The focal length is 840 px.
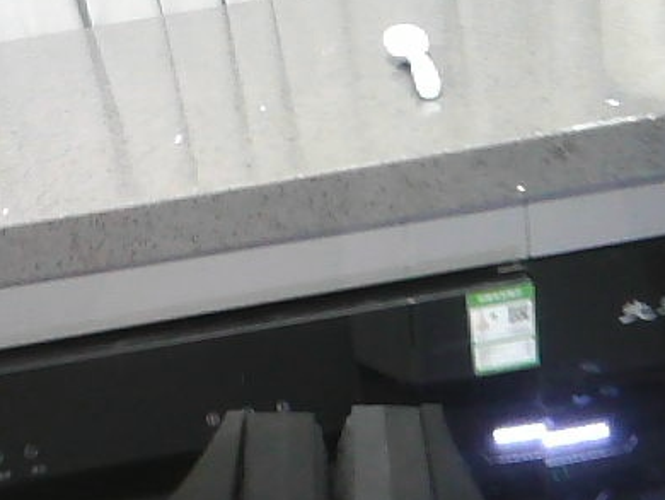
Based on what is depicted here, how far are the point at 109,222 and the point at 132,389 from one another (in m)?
0.124

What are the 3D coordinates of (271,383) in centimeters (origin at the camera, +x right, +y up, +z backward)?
(-4.2, -9.3, -58.5)

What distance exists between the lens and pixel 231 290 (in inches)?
22.10

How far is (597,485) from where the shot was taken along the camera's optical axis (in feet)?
2.152

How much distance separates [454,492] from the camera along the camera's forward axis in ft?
0.321

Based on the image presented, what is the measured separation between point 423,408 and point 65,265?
462 mm

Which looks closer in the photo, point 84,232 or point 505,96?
point 84,232

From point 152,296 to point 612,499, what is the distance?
392 mm

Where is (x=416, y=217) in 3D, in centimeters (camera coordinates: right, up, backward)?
(5.4, 2.1, -54.2)

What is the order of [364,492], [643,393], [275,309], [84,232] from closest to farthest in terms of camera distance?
[364,492] → [84,232] → [275,309] → [643,393]

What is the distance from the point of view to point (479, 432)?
621mm

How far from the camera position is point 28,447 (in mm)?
591

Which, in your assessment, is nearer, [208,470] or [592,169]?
[208,470]

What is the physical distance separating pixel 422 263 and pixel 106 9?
0.723 metres

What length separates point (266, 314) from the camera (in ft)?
1.864

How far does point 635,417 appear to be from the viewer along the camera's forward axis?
0.630m

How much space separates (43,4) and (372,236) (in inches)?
29.79

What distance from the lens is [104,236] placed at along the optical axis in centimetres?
53.1

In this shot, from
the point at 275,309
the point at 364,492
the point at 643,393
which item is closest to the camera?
the point at 364,492

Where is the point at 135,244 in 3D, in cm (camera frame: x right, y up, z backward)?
(-12.5, 0.3, -53.5)

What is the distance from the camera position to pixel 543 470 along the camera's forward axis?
64.3 centimetres

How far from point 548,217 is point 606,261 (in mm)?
57

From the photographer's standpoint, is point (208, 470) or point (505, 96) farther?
point (505, 96)
